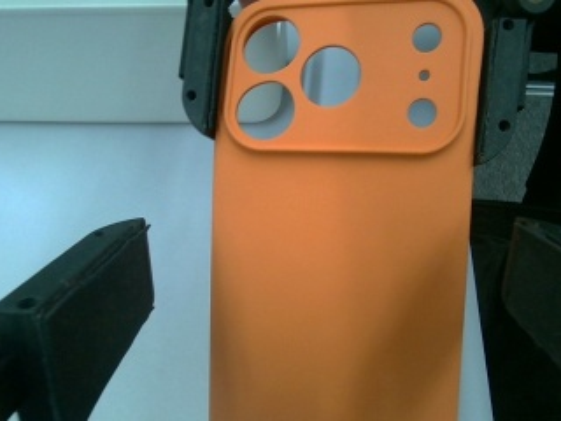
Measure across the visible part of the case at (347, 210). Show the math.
Physical span: about 7.3 cm
Opposite edges: (214, 207), (469, 213)
Span in pixels = sqrt((469 - 214)^2 + (213 - 207)^2) = 255 px
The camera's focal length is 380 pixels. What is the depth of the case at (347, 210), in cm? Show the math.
Distance = focal length * physical span / span in pixels = 380 * 7.3 / 255 = 10.9 cm
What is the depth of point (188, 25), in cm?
11.1
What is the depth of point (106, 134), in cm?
28.3
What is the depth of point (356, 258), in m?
0.104
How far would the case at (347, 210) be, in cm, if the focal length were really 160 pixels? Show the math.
Distance = focal length * physical span / span in pixels = 160 * 7.3 / 255 = 4.6 cm
